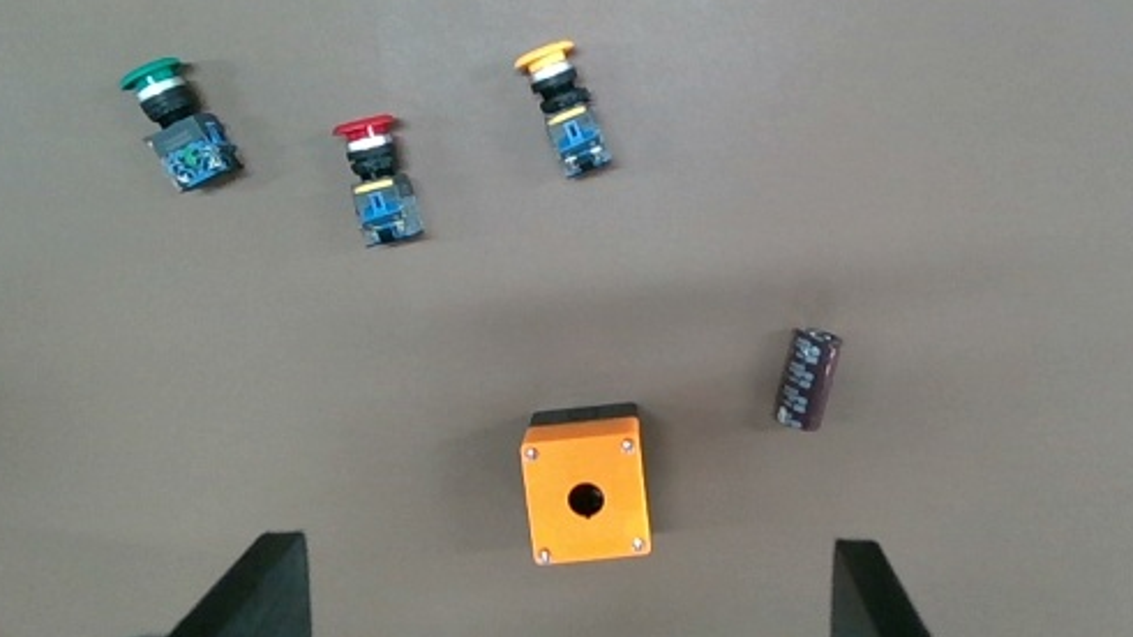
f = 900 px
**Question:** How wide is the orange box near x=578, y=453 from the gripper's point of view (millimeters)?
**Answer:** 71 mm.

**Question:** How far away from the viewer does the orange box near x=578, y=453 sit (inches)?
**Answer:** 21.2 in.

